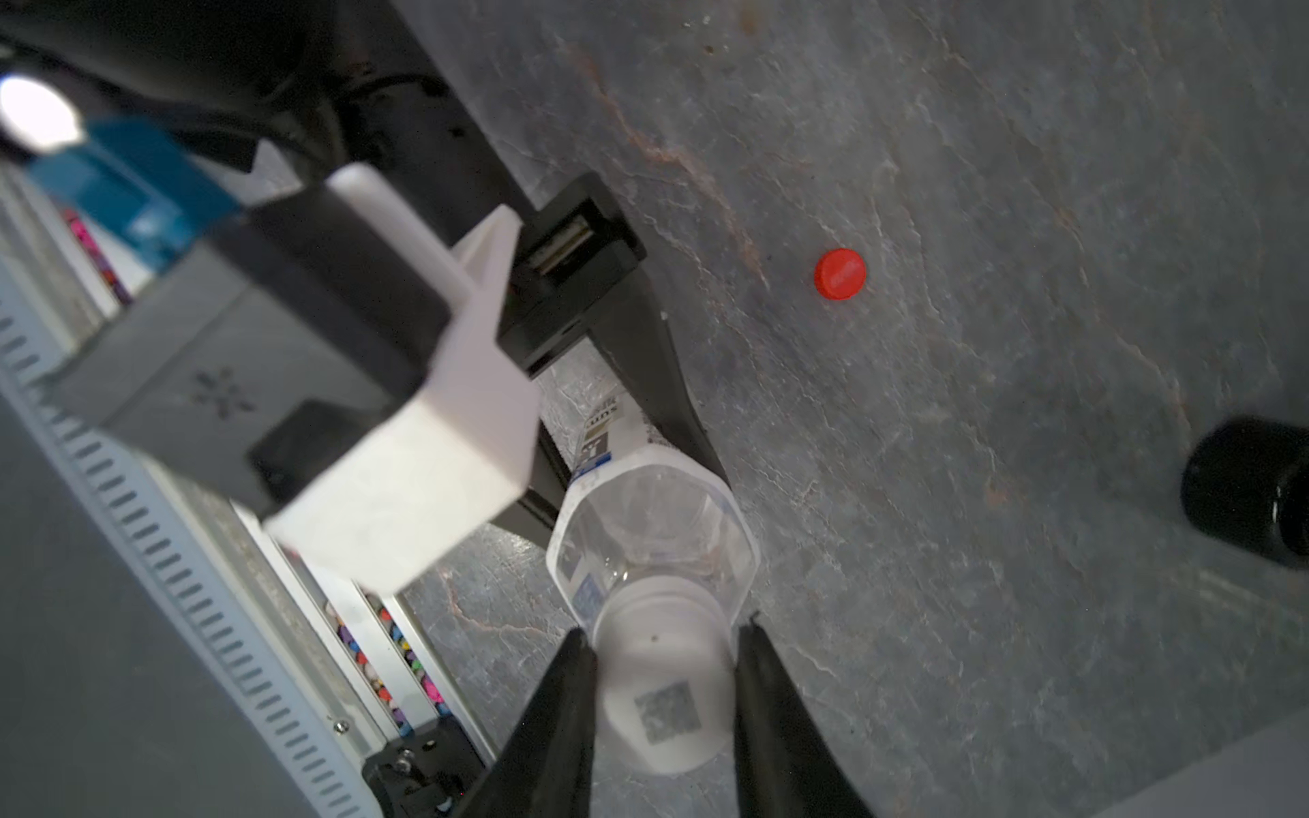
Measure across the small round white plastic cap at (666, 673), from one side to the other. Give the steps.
Physical size ≈ 2.6 cm
Edges: (599, 677), (733, 671)
Size in pixels = sqrt((733 - 599)^2 + (677 - 671)^2) = 134 px
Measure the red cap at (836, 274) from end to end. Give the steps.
Physical size ≈ 3.1 cm
Edges: (815, 274), (866, 274)
Size in pixels = 866 - 815 = 51 px
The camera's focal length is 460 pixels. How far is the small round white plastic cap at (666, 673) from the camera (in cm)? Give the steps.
Depth = focal length * physical size / size in pixels = 460 * 2.6 / 134 = 8.9 cm
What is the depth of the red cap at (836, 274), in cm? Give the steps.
Depth = focal length * physical size / size in pixels = 460 * 3.1 / 51 = 28.0 cm
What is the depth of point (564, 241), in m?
0.13
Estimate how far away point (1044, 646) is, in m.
0.35
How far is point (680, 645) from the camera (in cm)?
8.9
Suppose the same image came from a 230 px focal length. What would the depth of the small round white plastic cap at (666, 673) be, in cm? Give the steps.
Depth = focal length * physical size / size in pixels = 230 * 2.6 / 134 = 4.5 cm
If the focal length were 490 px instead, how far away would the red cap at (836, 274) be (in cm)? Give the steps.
Depth = focal length * physical size / size in pixels = 490 * 3.1 / 51 = 29.8 cm
